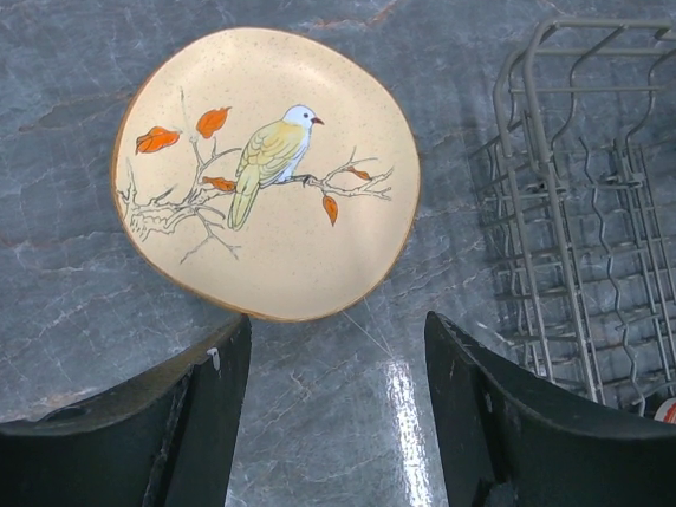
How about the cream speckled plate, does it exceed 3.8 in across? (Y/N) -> Y
